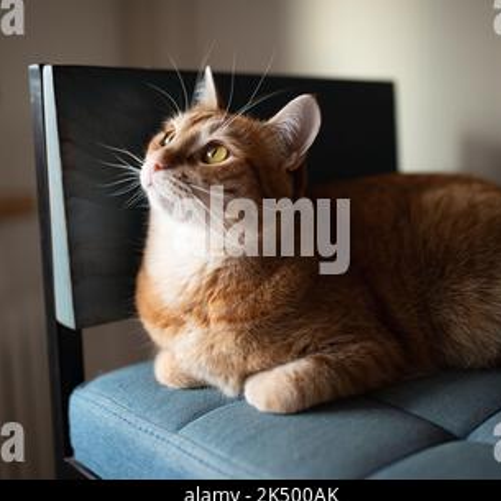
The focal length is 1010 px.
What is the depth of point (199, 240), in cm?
78.3
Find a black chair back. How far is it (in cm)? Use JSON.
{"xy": [124, 128], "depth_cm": 83.0}
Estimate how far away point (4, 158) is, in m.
1.116
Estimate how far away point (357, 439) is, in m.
0.699
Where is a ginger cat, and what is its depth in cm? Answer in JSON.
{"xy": [363, 312], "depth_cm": 79.8}
